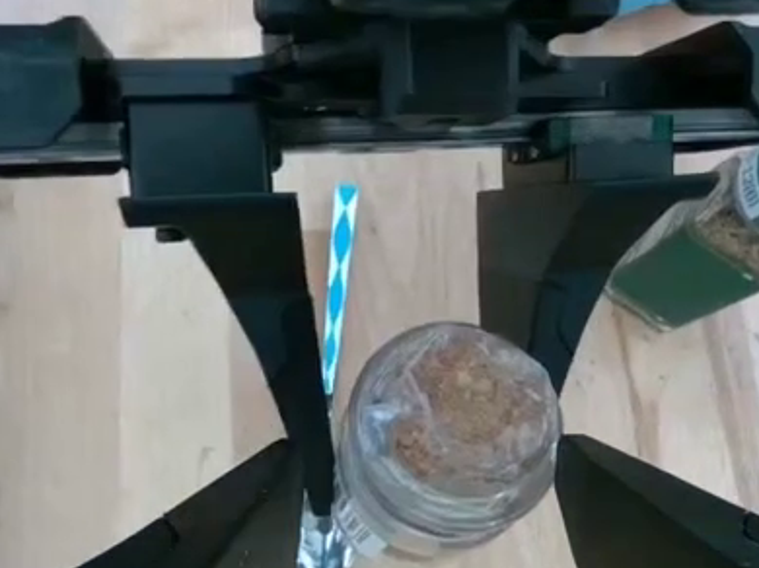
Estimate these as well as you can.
How far am I from the jar at (x=726, y=244), measured at the fingertips? A rough figure will do. Spell it out.
Answer:
One hundred eighty-nine millimetres
